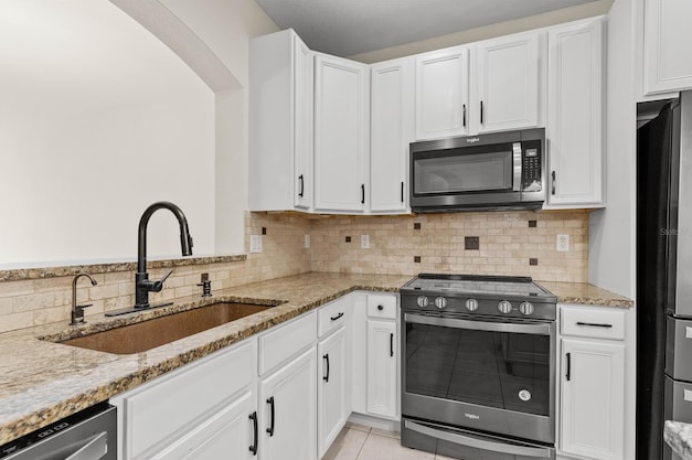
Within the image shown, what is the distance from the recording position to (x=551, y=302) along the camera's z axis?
1834mm

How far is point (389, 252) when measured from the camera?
113 inches

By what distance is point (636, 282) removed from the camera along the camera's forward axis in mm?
1758

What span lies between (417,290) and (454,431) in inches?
32.3

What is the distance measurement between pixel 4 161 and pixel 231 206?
1.70 meters

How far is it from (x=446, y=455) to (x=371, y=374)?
60 cm

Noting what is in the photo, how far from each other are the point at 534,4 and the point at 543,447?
278 cm

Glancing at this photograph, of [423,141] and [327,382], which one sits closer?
[327,382]

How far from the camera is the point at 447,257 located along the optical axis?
8.89 feet

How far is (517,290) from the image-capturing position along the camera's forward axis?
6.64 ft

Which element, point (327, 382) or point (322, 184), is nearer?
point (327, 382)

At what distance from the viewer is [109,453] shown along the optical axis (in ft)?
2.46

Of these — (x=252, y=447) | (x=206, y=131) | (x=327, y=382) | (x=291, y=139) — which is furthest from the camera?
(x=206, y=131)

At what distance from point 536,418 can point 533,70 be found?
2.03m

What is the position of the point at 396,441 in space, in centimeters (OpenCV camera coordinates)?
(31, 130, 214)

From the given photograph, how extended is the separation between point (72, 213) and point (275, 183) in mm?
1766

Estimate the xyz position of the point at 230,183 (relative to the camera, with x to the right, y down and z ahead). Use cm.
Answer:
(-77, -31, 234)

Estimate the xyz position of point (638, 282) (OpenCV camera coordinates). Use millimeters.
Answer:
(1473, 267, 1763)

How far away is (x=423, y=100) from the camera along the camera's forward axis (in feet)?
7.96

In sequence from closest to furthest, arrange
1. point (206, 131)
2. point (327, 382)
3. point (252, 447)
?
1. point (252, 447)
2. point (327, 382)
3. point (206, 131)

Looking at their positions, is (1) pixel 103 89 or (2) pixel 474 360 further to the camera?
(1) pixel 103 89

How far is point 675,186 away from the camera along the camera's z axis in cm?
157

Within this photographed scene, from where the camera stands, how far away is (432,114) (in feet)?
7.89
